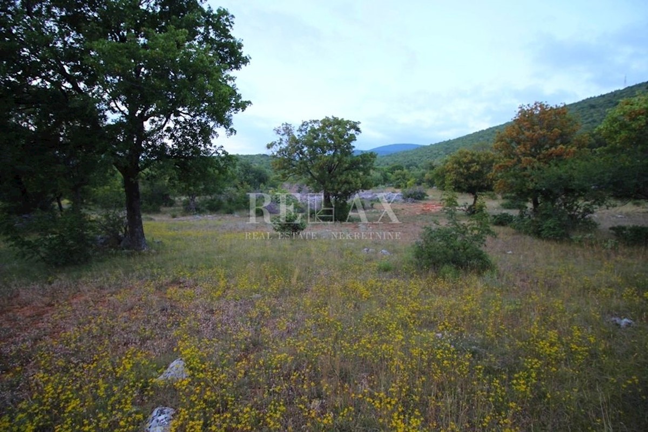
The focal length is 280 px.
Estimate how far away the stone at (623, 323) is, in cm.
441.8
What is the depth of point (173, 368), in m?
3.40
